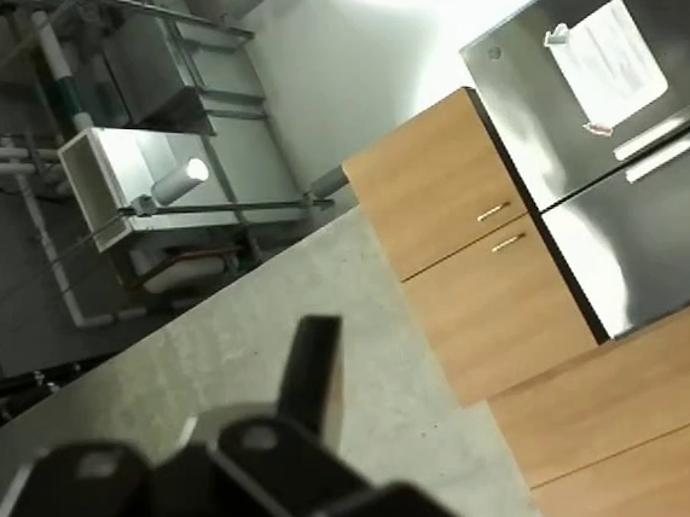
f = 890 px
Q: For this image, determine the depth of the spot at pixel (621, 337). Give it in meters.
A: It's about 2.433 meters away.
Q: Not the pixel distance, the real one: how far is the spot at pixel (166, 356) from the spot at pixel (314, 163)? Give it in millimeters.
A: I get 1519 millimeters.
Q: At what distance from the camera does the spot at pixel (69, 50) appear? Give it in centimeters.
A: Around 502.2 centimeters.
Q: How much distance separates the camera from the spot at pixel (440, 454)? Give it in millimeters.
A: Its depth is about 3197 millimeters.
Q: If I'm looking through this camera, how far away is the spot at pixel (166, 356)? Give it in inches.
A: It's 155.9 inches away.
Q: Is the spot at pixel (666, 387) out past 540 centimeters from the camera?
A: Nope
